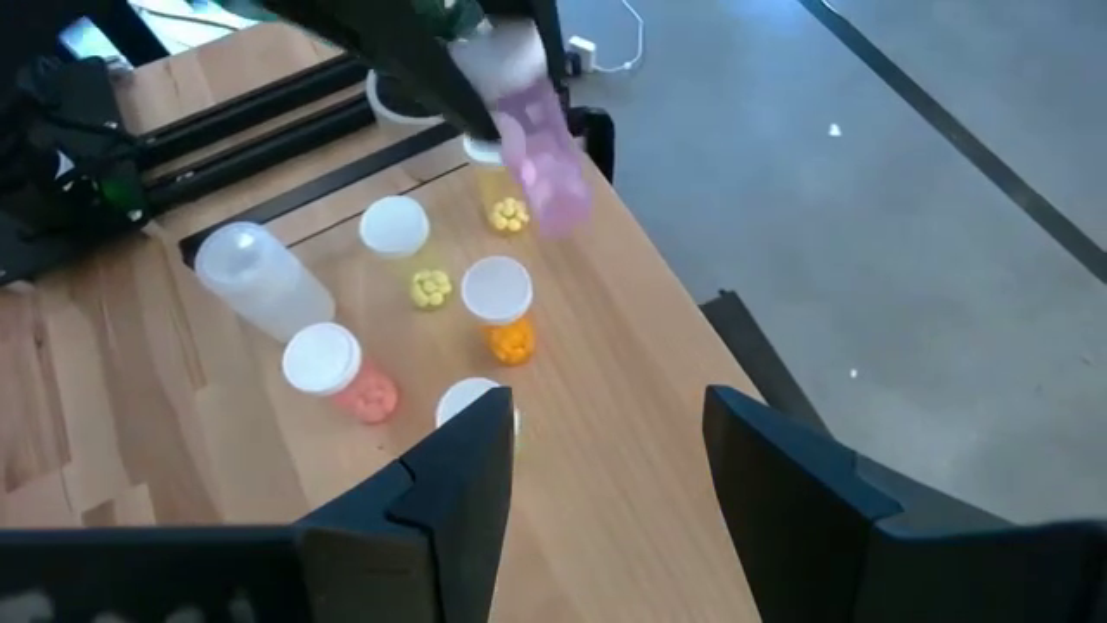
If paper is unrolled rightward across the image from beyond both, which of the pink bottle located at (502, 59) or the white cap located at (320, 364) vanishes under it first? the white cap
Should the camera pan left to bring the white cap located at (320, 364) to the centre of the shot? yes
